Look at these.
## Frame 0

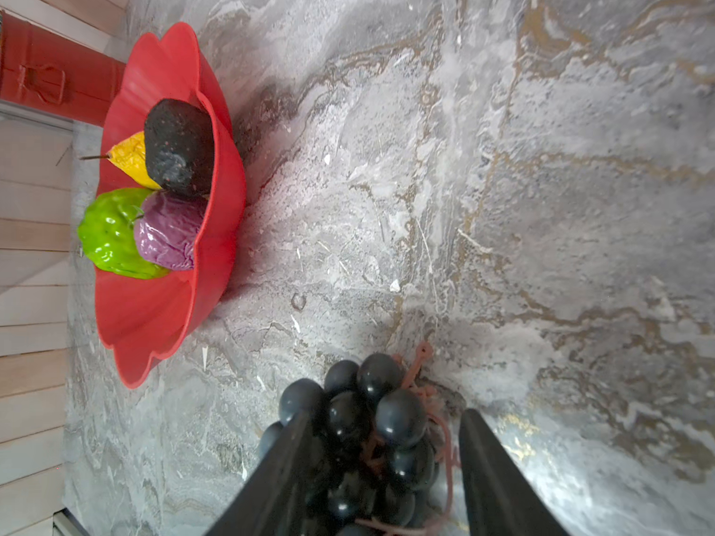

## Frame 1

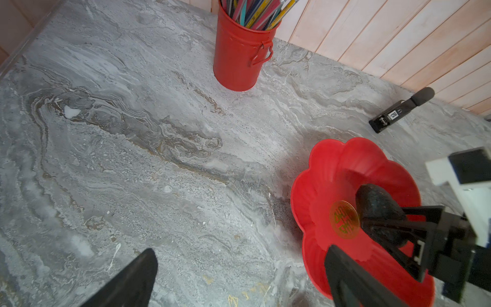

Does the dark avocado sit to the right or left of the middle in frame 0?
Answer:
Left
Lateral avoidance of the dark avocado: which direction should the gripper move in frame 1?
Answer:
Left
